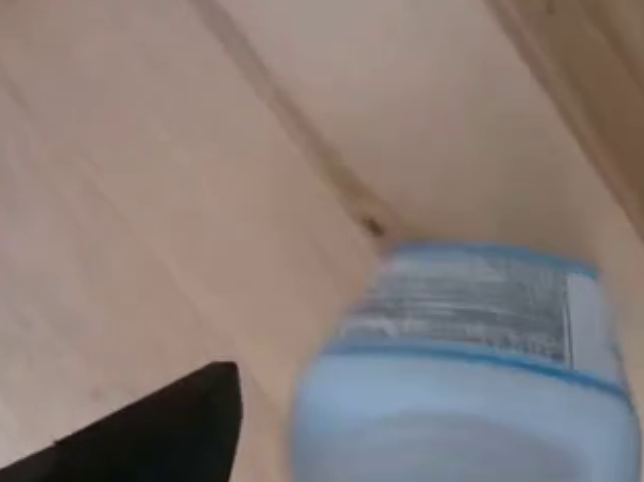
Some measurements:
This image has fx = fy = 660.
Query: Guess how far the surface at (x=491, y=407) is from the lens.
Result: Depth: 82 mm.
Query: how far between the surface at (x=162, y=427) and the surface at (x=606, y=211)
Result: approx 95 mm
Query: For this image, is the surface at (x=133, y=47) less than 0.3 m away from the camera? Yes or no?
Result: Yes
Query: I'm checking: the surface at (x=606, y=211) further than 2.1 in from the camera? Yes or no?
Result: Yes
